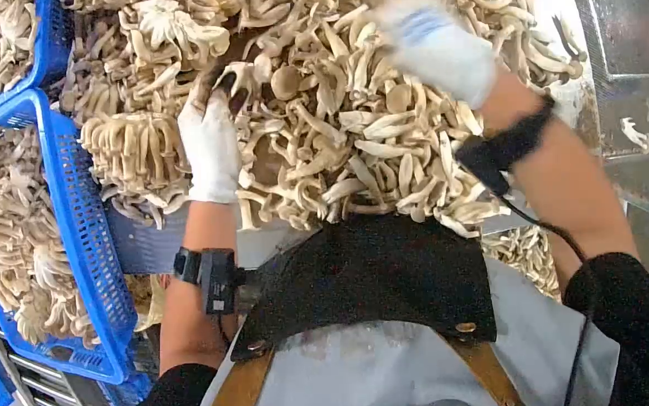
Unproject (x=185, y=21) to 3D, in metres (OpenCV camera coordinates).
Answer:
(-0.181, -0.238, 0.376)

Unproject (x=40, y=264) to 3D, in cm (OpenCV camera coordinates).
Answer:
(-52.2, 13.4, 46.6)

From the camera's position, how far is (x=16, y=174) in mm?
463

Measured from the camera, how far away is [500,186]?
31.3 centimetres

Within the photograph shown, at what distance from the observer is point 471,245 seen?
538 millimetres

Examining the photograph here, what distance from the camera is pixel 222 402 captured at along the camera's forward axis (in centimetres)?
20.2

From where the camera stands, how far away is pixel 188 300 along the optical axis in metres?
0.337

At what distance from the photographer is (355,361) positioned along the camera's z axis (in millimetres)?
227

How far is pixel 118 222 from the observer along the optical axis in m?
0.603

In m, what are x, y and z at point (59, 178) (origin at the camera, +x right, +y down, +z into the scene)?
(-0.431, -0.030, 0.434)

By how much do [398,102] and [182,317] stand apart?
375 millimetres

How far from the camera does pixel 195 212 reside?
35.4cm

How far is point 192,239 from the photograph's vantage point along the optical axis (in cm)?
35.3

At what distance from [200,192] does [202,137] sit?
5.8cm
